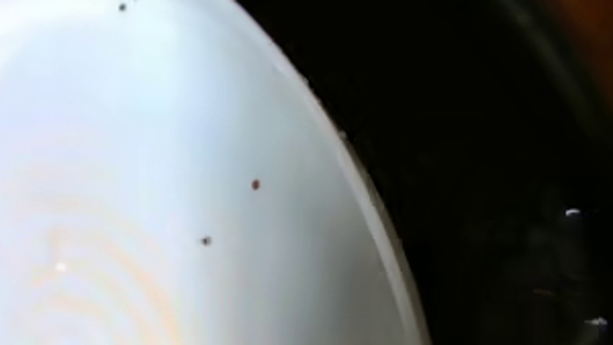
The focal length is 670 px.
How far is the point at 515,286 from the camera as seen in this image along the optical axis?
0.177 meters

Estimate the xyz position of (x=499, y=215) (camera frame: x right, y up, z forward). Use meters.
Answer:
(0.054, -0.012, 0.179)

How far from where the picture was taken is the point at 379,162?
0.186m

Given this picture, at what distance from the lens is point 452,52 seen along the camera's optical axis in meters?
0.185

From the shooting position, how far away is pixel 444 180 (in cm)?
18.3

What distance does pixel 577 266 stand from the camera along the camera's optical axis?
173 mm

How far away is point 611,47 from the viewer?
0.617 feet

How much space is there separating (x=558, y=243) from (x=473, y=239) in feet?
0.079

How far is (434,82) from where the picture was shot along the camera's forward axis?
0.186 metres

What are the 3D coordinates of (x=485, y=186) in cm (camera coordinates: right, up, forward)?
(5.0, -0.4, 18.1)

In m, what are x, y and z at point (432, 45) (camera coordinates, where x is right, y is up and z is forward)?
(0.036, 0.035, 0.187)

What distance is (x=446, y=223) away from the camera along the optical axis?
0.594 ft

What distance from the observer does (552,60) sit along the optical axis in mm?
172
